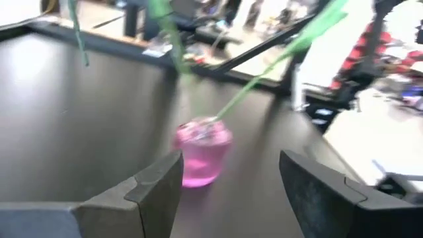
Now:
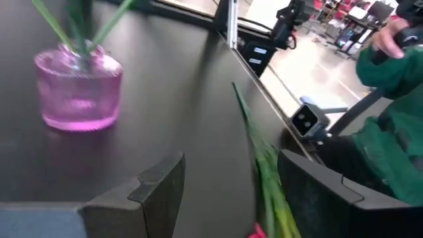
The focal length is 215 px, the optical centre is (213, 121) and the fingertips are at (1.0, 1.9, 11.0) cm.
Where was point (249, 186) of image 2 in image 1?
out of view
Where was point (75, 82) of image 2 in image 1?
[199, 147]
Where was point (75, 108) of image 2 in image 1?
[192, 168]
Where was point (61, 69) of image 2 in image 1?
[191, 137]
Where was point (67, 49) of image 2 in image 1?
[196, 122]
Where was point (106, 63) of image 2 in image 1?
[222, 133]
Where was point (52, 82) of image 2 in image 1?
[184, 147]
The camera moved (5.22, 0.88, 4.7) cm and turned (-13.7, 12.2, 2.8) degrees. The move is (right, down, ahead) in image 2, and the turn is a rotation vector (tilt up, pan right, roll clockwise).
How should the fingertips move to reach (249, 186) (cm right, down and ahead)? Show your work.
Match in image 1: out of view, so can't triangulate
Depth by eye ~ 24.3 cm
Right of the camera = (x - centre x) * depth / focal length = (249 - 213) * 24.3 / 215 = 4.1 cm
Down from the camera = (y - centre y) * depth / focal length = (186 - 121) * 24.3 / 215 = 7.3 cm
Offset = (right, down, depth) - fingertips = (4.1, 7.3, 24.3) - (1.0, 1.9, 11.0) = (3.1, 5.4, 13.3) cm
Would closing now pinch that exact spot? no
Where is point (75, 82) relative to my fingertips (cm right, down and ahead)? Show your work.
Match in image 1: (199, 147)
Lens distortion: small
Corrected for the turn = (199, 147) rotated by (13.7, -12.2, -2.8) degrees = (152, 97)
Parallax in x = 152 - 75 = 77 px
Pixels from centre = 152 - 213 = -61 px
Depth = (focal length * move right - pixels from centre * move ahead) / parallax = (215 * 5.22 - (-61) * 4.7) / 77 = (1122.3 - (-286.7)) / 77 = 1409 / 77 = 18.3 cm
Right of the camera ~ -11.9 cm
Down from the camera ~ -3.3 cm
Offset = (right, down, depth) - fingertips = (-11.9, -3.3, 18.3) - (1.0, 1.9, 11.0) = (-12.9, -5.2, 7.3) cm
Would closing now pinch that exact spot? no
